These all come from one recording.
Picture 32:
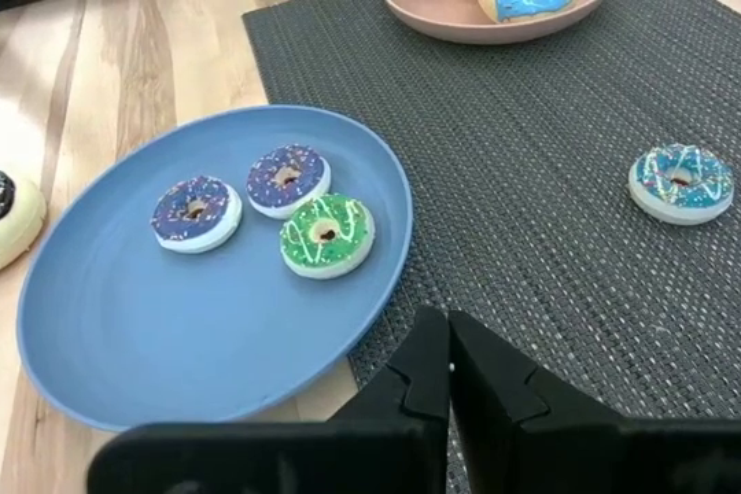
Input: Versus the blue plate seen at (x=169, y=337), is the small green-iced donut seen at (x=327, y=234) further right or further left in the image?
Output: right
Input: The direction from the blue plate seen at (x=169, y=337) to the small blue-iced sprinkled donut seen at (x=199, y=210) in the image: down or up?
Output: up
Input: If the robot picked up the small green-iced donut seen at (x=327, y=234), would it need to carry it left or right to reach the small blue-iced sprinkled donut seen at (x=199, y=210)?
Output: left
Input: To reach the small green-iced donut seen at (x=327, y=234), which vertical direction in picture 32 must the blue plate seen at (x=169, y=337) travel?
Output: up
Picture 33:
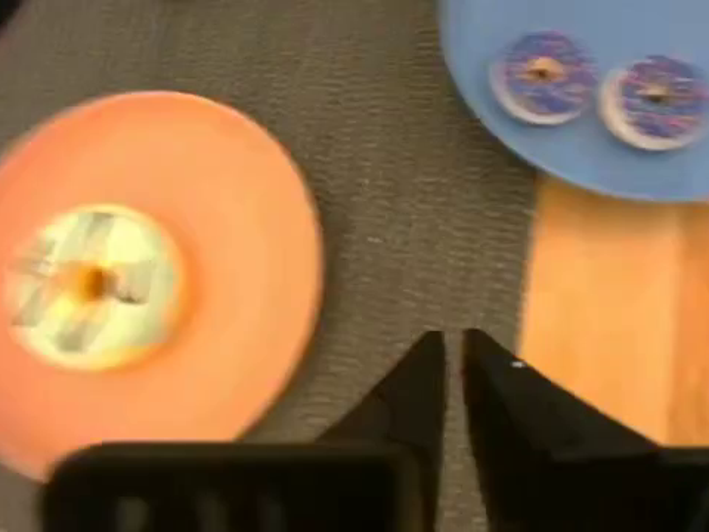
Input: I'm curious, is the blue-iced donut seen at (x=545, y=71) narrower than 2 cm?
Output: Nope.
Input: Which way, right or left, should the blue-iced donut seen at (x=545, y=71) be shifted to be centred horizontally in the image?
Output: left
